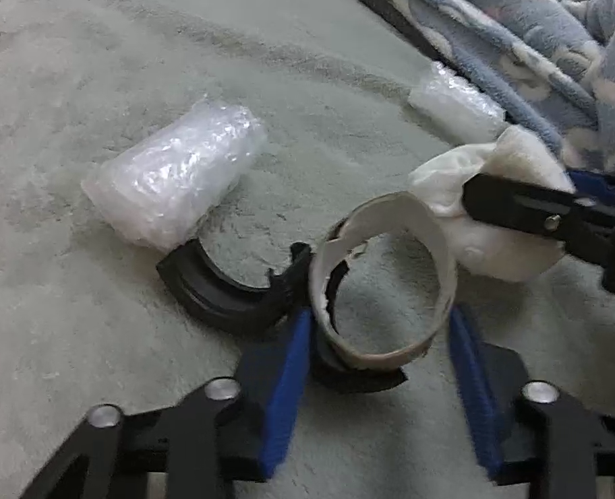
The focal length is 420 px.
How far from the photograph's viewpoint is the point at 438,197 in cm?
15.7

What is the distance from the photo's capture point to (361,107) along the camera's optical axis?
9.39 inches

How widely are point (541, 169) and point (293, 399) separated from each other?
11.7 centimetres

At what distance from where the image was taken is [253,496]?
0.351 feet

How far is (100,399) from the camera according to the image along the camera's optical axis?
11.1 centimetres

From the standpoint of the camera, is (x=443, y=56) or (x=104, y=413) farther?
(x=443, y=56)

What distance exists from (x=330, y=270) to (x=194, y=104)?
0.408ft

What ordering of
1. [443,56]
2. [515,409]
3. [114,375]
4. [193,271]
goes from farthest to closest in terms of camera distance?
[443,56] → [193,271] → [114,375] → [515,409]

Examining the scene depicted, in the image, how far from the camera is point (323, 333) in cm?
11.9

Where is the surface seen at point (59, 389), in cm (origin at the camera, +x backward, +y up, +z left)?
(-10.9, -4.5, 8.0)

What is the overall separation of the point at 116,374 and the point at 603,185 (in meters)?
0.209

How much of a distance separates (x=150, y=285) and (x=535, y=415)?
12.3 centimetres

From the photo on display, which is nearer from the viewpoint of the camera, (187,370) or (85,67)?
(187,370)

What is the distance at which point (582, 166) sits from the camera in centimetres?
25.7

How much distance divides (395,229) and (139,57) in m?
0.181

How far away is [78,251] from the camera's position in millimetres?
137

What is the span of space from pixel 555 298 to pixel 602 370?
4.8cm

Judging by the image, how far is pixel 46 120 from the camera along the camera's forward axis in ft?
0.540

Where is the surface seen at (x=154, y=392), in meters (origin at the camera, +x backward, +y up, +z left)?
(-0.118, -0.045, 0.049)

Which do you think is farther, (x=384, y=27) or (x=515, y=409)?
(x=384, y=27)

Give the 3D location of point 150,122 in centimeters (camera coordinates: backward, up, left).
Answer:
(-18.3, 5.8, 7.7)

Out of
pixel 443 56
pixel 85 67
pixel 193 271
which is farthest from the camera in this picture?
pixel 443 56

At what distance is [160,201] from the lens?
0.128 meters
